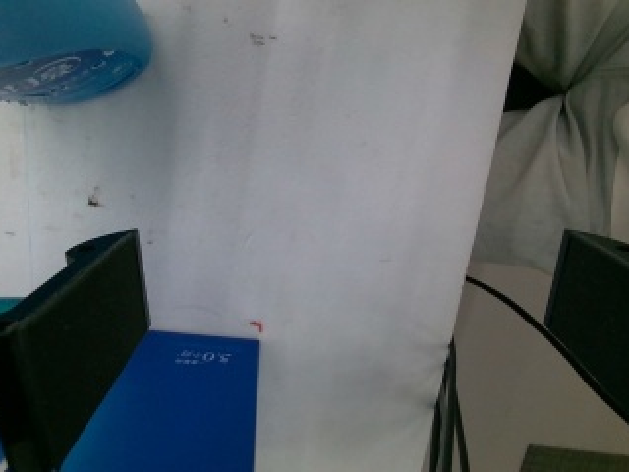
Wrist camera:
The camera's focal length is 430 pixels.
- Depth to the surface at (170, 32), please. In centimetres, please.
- 24.9 cm
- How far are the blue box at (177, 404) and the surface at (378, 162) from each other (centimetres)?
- 18.8 cm
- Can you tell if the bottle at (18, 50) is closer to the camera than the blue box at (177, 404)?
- Yes
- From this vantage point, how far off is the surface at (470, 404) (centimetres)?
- 109.0 cm
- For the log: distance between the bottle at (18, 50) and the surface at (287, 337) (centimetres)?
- 22.9 cm
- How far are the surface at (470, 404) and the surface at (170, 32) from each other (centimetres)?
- 111.5 cm
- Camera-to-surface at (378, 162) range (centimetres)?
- 28.1 cm
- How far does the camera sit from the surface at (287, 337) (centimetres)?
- 30.7 cm
